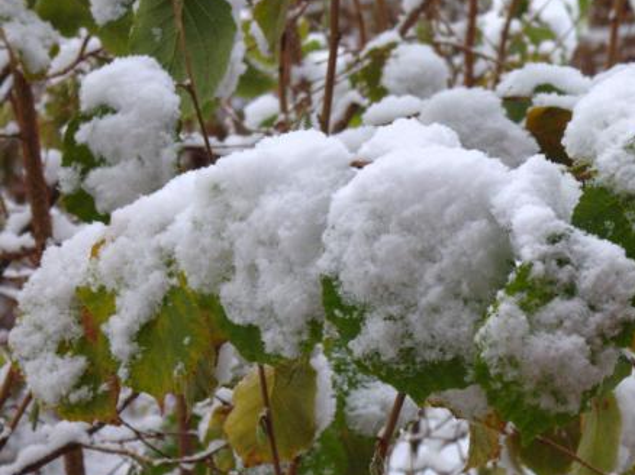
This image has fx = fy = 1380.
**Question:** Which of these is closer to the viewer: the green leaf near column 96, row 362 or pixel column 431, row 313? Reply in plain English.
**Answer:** I'd say pixel column 431, row 313.

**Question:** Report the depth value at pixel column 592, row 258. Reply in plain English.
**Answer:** 13.8 inches or so.

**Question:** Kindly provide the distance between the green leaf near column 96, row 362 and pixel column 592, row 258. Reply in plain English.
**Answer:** 7.0 inches

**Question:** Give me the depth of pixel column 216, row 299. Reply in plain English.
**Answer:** Its depth is about 15.3 inches.

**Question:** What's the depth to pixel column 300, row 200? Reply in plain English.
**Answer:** Approximately 15.2 inches.

